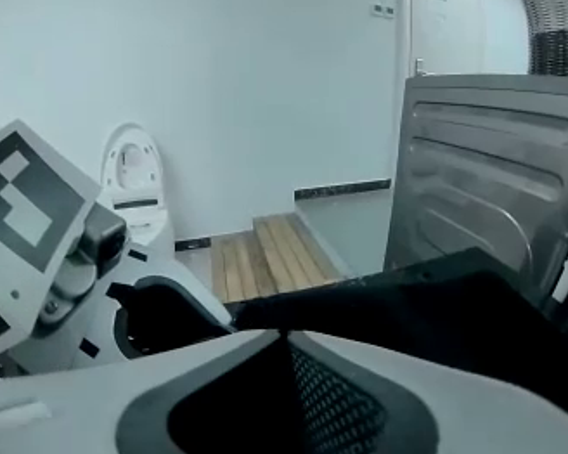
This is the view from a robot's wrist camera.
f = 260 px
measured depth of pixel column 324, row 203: 2.15 m
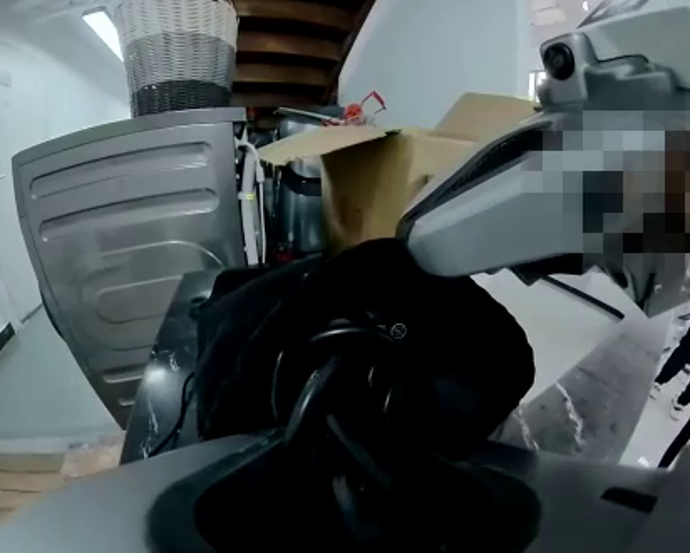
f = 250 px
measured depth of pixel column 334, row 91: 2.08 m
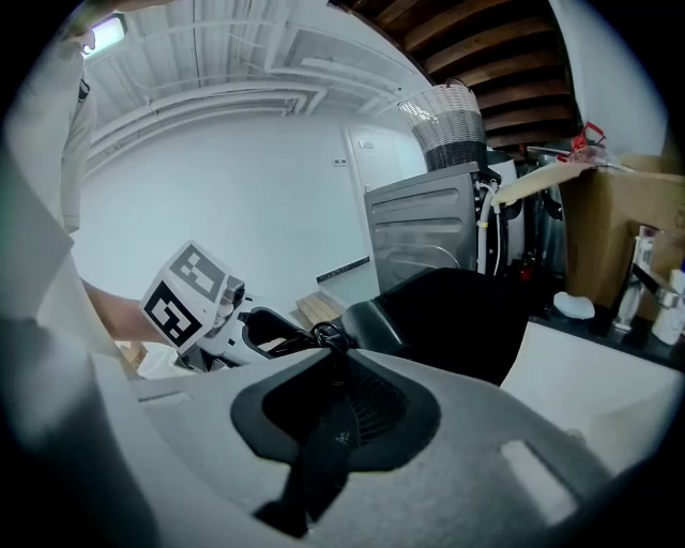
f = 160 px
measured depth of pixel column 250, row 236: 1.63 m
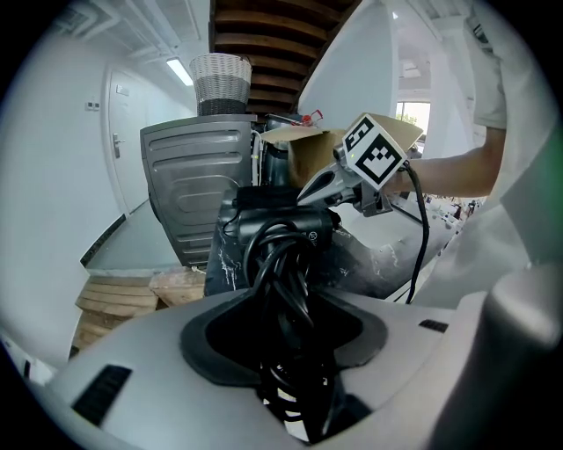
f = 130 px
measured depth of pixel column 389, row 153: 0.13 m
